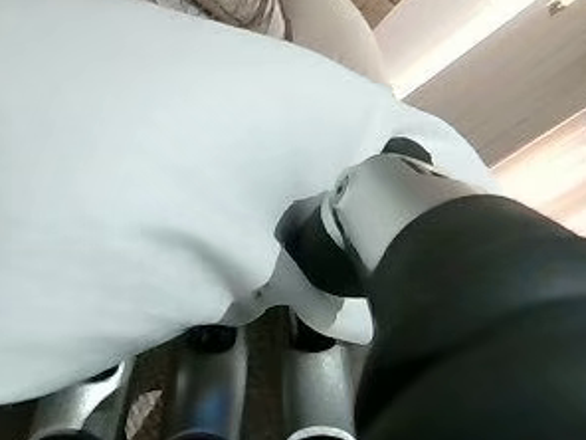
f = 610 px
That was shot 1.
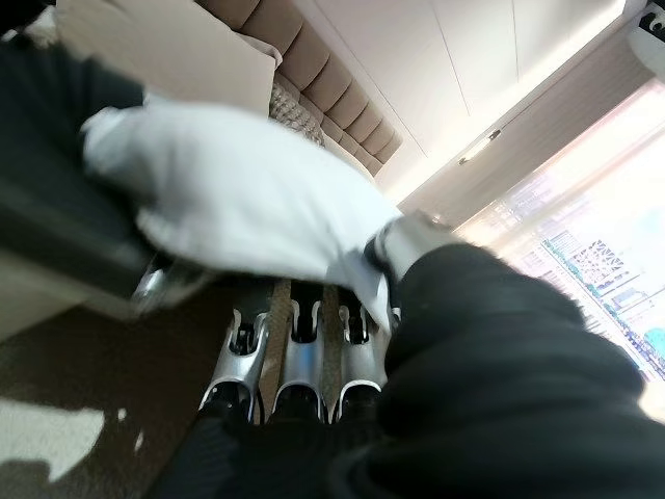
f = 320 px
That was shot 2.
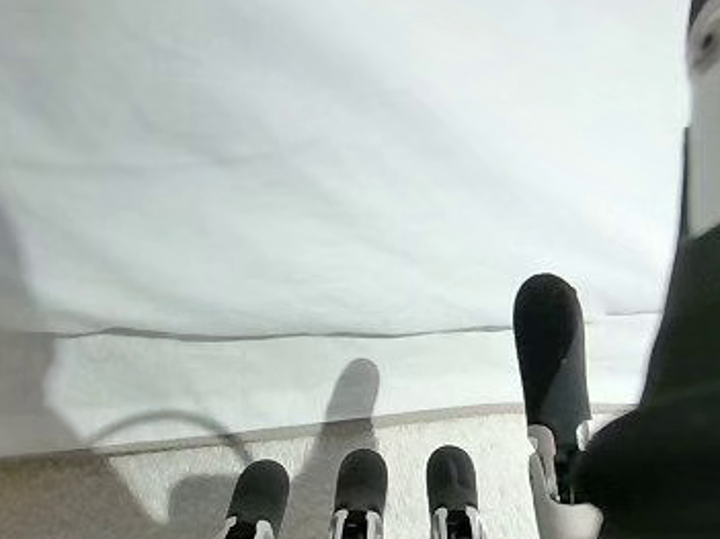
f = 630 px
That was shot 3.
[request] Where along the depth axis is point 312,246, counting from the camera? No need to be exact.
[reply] 28cm.
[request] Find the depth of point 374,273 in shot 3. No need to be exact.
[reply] 28cm.
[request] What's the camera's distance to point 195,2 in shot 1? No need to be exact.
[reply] 112cm.
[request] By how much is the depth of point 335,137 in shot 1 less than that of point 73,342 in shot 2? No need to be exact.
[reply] 17cm.
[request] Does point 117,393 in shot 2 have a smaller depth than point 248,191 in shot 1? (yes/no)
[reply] No.
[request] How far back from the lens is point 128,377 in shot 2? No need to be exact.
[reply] 31cm.
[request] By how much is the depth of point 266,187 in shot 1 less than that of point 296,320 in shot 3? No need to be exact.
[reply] 16cm.
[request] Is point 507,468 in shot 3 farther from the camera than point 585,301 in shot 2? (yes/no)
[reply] No.
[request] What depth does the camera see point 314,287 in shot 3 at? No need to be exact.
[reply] 28cm.
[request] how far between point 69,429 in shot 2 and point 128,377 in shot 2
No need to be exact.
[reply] 6cm.
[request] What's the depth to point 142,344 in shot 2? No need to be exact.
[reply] 33cm.
